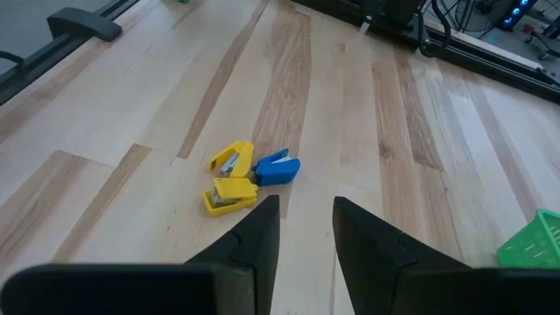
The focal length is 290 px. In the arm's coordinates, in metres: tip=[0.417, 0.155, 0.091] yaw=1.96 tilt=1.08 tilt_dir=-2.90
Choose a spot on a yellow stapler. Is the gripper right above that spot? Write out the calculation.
Yellow stapler: at (232, 196)
Spot straight below the gripper: (253, 287)
Error right in the picture ≈ -0.023 m
Error up in the picture ≈ 0.055 m
Picture right, in the arm's axes = (cos(yaw), sin(yaw)) = (cos(1.96), sin(1.96)) = (-0.379, 0.925)
Picture up, in the arm's axes = (-sin(yaw), cos(yaw)) = (-0.925, -0.379)
Move = error right * picture right + error up * picture up = -0.023 * (-0.379, 0.925) + 0.055 * (-0.925, -0.379) = (-0.042, -0.042) m
Target = tip + move = (0.417, 0.155) + (-0.042, -0.042) = (0.375, 0.113) m
Distance to move = sqrt((-0.042)^2 + (-0.042)^2) = 0.059 m
Lined up (within 0.02 m)? 0.059 >= 0.02, so no
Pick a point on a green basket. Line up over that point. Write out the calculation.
Green basket: at (529, 250)
Spot straight below the gripper: (253, 287)
Error right in the picture ≈ 0.218 m
Error up in the picture ≈ 0.036 m
Picture right, in the arm's axes = (cos(yaw), sin(yaw)) = (cos(1.96), sin(1.96)) = (-0.379, 0.925)
Picture up, in the arm's axes = (-sin(yaw), cos(yaw)) = (-0.925, -0.379)
Move = error right * picture right + error up * picture up = 0.218 * (-0.379, 0.925) + 0.036 * (-0.925, -0.379) = (-0.116, 0.188) m
Target = tip + move = (0.417, 0.155) + (-0.116, 0.188) = (0.301, 0.343) m
Distance to move = sqrt((-0.116)^2 + 0.188^2) = 0.221 m
Lined up before moving (within 0.02 m)? 0.221 >= 0.02, so no
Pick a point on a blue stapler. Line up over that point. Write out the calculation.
Blue stapler: at (276, 167)
Spot straight below the gripper: (253, 287)
Error right in the picture ≈ 0.010 m
Error up in the picture ≈ 0.088 m
Picture right, in the arm's axes = (cos(yaw), sin(yaw)) = (cos(1.96), sin(1.96)) = (-0.379, 0.925)
Picture up, in the arm's axes = (-sin(yaw), cos(yaw)) = (-0.925, -0.379)
Move = error right * picture right + error up * picture up = 0.010 * (-0.379, 0.925) + 0.088 * (-0.925, -0.379) = (-0.085, -0.024) m
Target = tip + move = (0.417, 0.155) + (-0.085, -0.024) = (0.332, 0.131) m
Distance to move = sqrt((-0.085)^2 + (-0.024)^2) = 0.088 m
Lined up before moving (within 0.02 m)? 0.088 >= 0.02, so no
